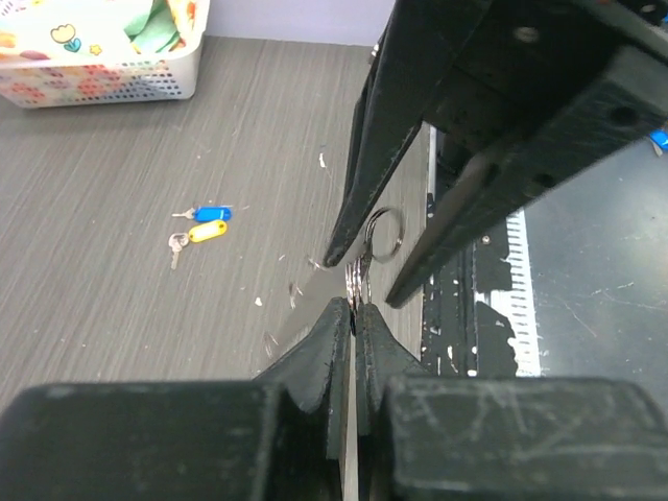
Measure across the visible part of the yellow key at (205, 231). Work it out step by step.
Real size ≈ 4.8 cm
Opposite edges: (189, 237), (226, 224)
Size in pixels = sqrt((226 - 189)^2 + (237 - 224)^2) = 39 px
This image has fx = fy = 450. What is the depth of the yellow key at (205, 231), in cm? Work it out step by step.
Distance from the camera = focal length * real size / size in pixels = 450 * 4.8 / 39 = 55.4 cm
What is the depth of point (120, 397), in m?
0.034
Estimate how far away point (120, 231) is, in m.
0.582
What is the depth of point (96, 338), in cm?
50.4
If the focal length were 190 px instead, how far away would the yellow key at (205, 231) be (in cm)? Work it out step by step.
Distance from the camera = focal length * real size / size in pixels = 190 * 4.8 / 39 = 23.4 cm
